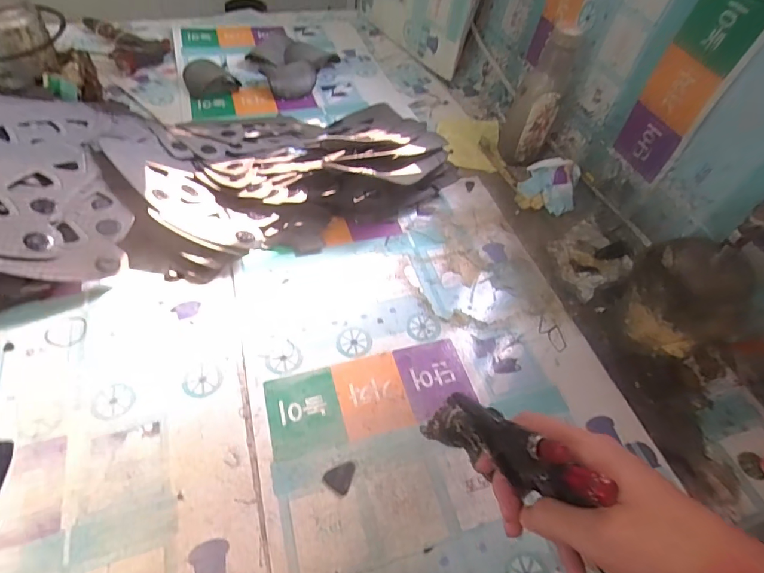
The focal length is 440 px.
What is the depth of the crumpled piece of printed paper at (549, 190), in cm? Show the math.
Edges: (516, 185), (575, 185)
True span ≈ 8.5 cm
Span in pixels = 575 - 516 = 59 px
Distance from the camera = focal length · true span / span in pixels = 440 · 8.5 / 59 = 63.4 cm
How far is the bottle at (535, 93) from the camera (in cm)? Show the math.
Edges: (570, 23), (509, 165)
True span ≈ 23.2 cm
Span in pixels = √((570 - 509)² + (165 - 23)²) = 155 px
Distance from the camera = focal length · true span / span in pixels = 440 · 23.2 / 155 = 65.9 cm
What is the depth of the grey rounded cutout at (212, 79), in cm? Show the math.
Edges: (183, 82), (240, 82)
True span ≈ 10.2 cm
Span in pixels = 240 - 183 = 57 px
Distance from the camera = focal length · true span / span in pixels = 440 · 10.2 / 57 = 78.7 cm
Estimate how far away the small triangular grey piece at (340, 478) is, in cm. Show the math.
Edges: (342, 463), (341, 496)
True span ≈ 3.1 cm
Span in pixels = √((342 - 341)² + (496 - 463)²) = 33 px
Distance from the camera = focal length · true span / span in pixels = 440 · 3.1 / 33 = 41.3 cm
